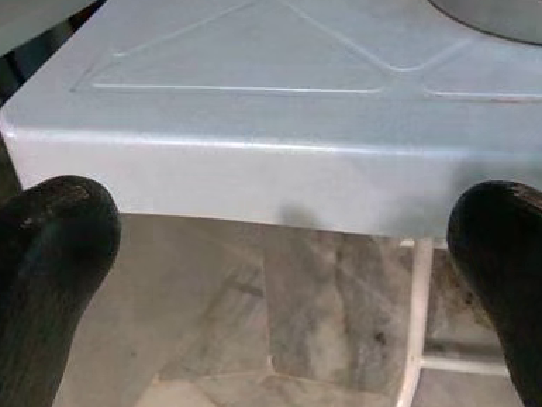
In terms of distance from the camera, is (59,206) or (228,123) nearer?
(59,206)

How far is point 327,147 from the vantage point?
19.6 cm

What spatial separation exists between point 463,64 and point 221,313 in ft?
2.762

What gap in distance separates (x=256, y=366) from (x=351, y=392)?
0.155m

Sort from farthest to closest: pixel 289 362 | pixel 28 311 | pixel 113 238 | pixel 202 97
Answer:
pixel 289 362 > pixel 202 97 > pixel 113 238 > pixel 28 311

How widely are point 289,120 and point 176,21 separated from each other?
116 millimetres

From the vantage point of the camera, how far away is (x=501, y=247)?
3.52 inches

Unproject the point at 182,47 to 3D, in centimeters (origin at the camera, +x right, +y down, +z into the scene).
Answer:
(-4.2, -7.4, 26.5)

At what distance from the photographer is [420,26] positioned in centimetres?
25.8

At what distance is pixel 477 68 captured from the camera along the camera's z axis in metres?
0.225

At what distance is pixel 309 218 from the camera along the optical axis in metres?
0.211

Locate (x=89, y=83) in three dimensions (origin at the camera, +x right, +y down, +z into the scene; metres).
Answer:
(-0.080, -0.053, 0.245)

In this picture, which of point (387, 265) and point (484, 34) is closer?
point (484, 34)

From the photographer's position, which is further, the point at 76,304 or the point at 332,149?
the point at 332,149

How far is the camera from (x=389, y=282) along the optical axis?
102.5cm

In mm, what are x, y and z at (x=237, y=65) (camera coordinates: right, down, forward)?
(-15, -60, 245)

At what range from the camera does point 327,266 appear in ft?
3.462

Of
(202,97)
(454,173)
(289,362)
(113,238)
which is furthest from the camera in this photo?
(289,362)

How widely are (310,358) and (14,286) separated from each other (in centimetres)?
91.4

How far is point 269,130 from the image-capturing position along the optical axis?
20.4cm

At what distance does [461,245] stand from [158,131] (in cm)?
13.6

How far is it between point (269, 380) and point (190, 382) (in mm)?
128

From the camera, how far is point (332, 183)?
200 mm
